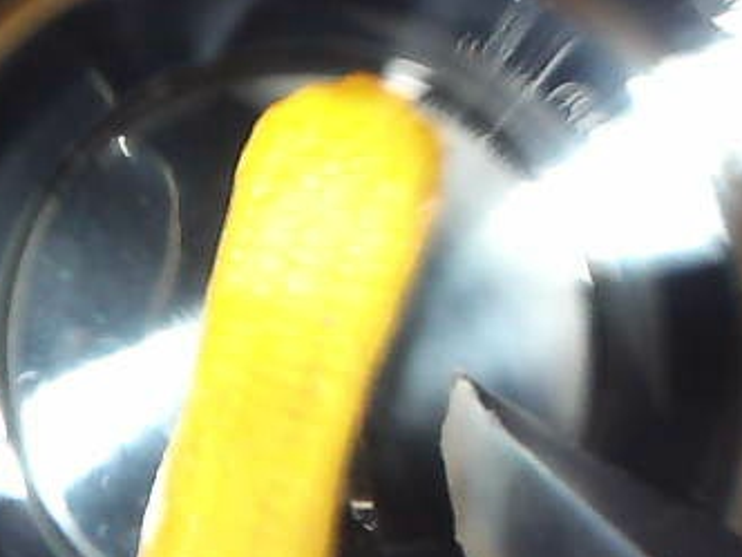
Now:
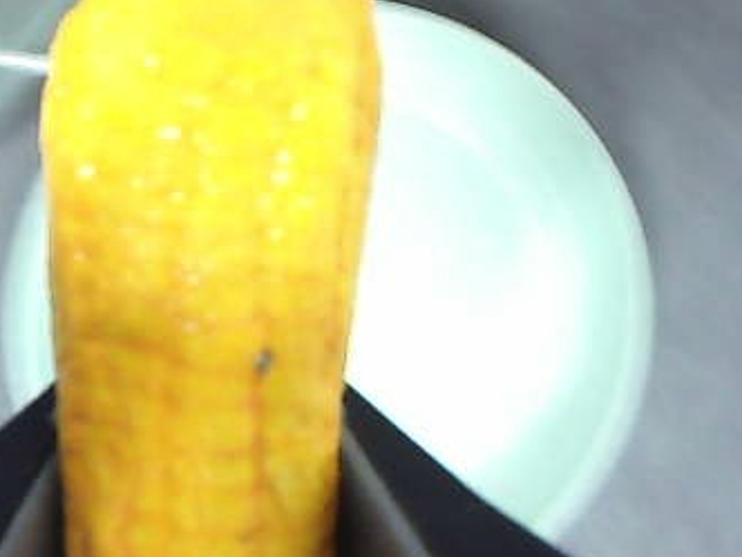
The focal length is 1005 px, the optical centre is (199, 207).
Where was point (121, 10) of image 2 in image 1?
moved
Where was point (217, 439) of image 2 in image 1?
moved
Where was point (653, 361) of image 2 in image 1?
out of view
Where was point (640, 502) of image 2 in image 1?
out of view
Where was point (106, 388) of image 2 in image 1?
moved
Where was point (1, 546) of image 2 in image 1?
on the gripper
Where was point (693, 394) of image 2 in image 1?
out of view
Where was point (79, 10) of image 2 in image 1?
moved
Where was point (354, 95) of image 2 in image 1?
moved
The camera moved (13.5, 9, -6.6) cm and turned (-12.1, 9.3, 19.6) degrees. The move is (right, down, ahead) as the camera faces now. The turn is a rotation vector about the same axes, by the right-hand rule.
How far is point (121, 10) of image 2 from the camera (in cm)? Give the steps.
In image 1: it moved, so can't triangulate
Depth by eye ~ 9.6 cm
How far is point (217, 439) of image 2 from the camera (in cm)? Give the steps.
In image 1: it moved, so can't triangulate
Depth by eye ~ 9.3 cm
